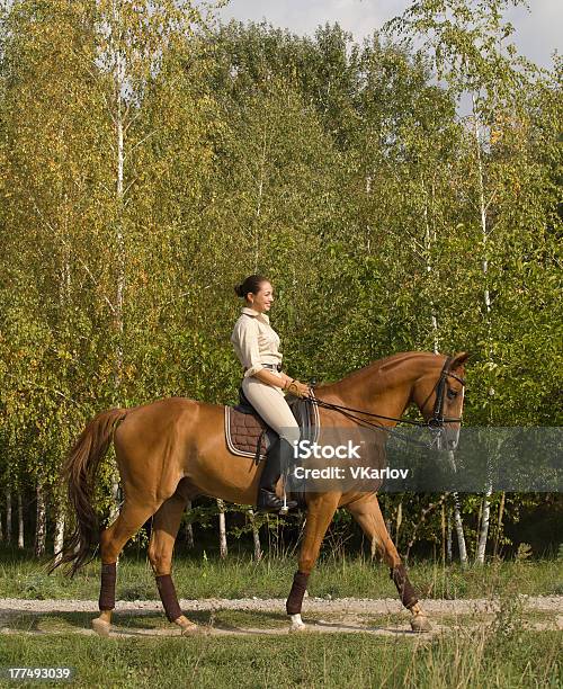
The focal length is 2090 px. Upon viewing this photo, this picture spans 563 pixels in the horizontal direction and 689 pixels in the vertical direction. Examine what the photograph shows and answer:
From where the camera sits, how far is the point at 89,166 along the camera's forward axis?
35.8 metres

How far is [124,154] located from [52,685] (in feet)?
79.0

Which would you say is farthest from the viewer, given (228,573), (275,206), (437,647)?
(275,206)

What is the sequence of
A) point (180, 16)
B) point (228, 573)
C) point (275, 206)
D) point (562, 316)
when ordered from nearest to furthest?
point (228, 573), point (562, 316), point (180, 16), point (275, 206)

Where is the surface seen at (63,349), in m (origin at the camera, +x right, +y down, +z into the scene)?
(-3.54, 0.08, 33.91)

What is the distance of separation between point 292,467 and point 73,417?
17.5 m

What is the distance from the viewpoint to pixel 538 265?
31797mm

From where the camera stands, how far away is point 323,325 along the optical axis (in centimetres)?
3697

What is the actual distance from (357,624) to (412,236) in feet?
58.4

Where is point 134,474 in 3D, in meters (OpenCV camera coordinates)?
(-1.29, 1.14, 18.25)

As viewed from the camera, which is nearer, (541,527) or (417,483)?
(417,483)

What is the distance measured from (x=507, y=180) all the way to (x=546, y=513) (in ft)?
40.2

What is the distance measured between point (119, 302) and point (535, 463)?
24.9ft

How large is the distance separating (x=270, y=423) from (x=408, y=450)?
48.3 ft

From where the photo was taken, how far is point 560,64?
46.9 metres

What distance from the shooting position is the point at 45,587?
2355 centimetres

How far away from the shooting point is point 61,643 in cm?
1641

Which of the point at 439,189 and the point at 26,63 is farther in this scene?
the point at 26,63

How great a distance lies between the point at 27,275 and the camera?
3675 centimetres

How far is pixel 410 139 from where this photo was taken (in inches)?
1377

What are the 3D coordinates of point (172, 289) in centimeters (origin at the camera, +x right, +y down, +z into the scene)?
(-184, -93, 3541)

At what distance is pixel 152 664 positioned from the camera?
48.8 ft

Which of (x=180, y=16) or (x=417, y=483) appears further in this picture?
(x=180, y=16)
